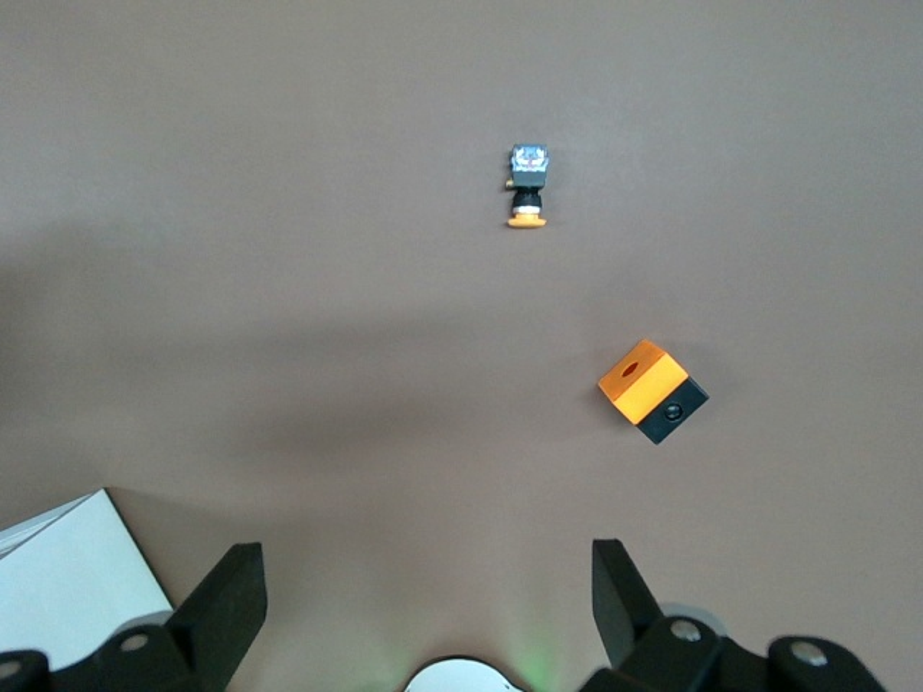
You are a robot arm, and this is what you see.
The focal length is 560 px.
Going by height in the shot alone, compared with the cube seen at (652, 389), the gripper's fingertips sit lower.
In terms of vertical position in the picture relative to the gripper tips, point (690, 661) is further down.
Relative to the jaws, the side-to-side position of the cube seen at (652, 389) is 197 mm to the right.
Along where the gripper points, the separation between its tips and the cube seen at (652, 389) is 375 mm.
